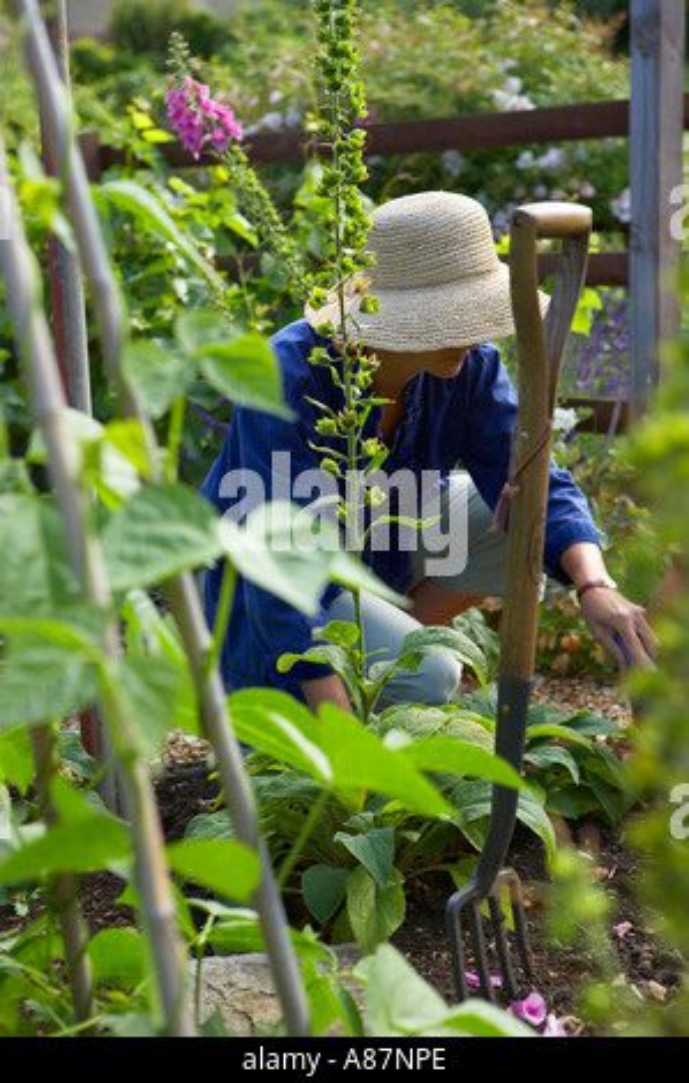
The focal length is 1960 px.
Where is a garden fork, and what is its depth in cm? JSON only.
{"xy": [524, 570], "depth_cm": 231.9}
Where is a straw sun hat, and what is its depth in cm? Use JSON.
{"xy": [429, 277], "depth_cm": 286.6}
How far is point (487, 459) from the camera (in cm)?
324.6
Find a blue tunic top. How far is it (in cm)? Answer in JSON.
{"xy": [420, 445], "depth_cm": 324.4}
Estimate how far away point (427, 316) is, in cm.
281.3
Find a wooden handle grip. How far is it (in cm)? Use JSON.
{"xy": [554, 220], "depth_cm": 220.6}
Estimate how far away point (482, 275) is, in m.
2.892
